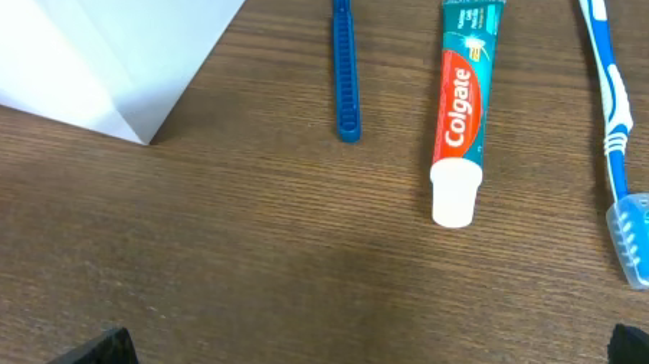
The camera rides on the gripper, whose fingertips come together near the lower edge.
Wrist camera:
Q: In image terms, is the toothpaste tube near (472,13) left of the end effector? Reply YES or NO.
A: NO
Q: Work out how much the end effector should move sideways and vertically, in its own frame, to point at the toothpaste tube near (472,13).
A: Shift 5.8 cm right and 5.1 cm up.
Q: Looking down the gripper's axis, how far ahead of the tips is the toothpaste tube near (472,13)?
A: The toothpaste tube near (472,13) is 19.4 cm ahead.
